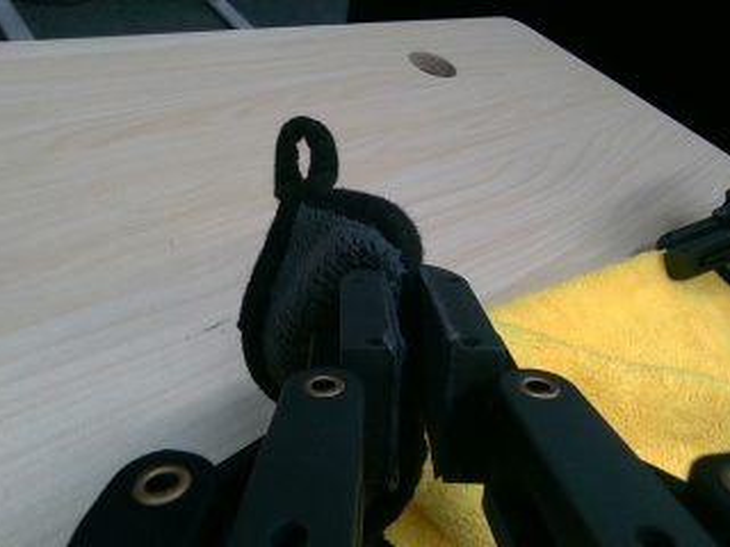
What depth does the camera see the cloth at 674,368 at? (Unit: inches) Round it. -> That's 11 in.
So how far away from us is the spot at 621,395 in this picture? (Unit: inches) Round it. -> Close to 9 in.
Which one is deeper in the image, the spot at 245,153 or the spot at 498,429? -> The spot at 245,153 is the farther one.
Depth-wise, which is further back, the spot at 477,368 or the spot at 614,249? -> The farther one is the spot at 614,249.
Could you estimate how far the spot at 530,409 is from the camera? (Unit: inches) Round it. -> Looks like 3 in.
Range to the spot at 409,445? (Unit: inches) Round it. -> Somewhere near 4 in.
